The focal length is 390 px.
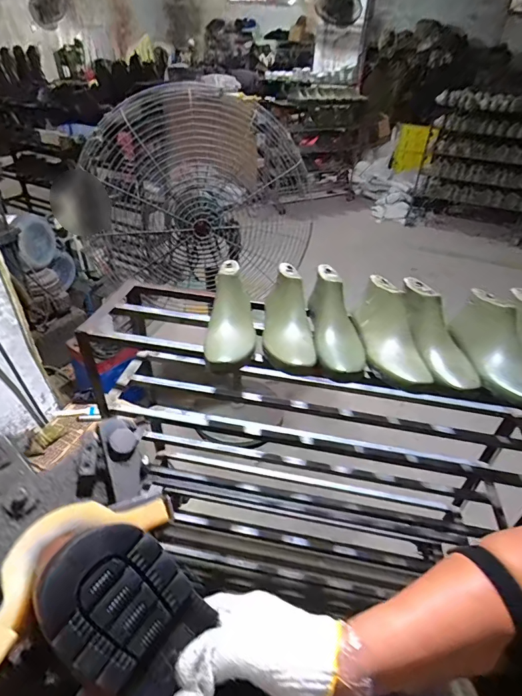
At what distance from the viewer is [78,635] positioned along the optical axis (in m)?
0.270

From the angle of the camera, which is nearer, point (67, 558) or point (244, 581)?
point (67, 558)

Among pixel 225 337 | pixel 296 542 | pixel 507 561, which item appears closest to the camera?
pixel 507 561

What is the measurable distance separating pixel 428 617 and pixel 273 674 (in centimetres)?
14.1

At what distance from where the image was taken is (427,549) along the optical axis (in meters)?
1.379

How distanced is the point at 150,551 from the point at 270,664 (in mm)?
122

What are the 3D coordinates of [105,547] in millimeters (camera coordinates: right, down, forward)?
(-115, 148, 292)

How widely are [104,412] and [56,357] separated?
4.418 feet

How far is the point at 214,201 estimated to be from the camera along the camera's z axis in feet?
4.200

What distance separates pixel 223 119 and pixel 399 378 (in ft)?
3.104

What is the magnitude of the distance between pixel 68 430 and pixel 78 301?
1.019m

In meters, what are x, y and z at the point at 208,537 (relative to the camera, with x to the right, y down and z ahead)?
(-0.186, 0.665, 1.386)

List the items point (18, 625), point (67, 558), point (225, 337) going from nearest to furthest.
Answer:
point (67, 558)
point (18, 625)
point (225, 337)

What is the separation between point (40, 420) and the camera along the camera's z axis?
4.293 feet

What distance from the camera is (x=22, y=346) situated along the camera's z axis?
1164 millimetres

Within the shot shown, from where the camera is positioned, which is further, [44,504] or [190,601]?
[44,504]

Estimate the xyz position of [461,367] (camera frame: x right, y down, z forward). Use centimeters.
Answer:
(36.4, 3.6, 71.7)

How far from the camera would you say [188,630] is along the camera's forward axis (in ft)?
1.042

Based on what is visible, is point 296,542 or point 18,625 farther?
point 296,542

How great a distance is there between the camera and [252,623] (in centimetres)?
33.1

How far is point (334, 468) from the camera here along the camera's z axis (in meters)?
1.072

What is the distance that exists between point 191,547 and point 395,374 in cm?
103.2

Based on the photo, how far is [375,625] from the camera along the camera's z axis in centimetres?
33.4
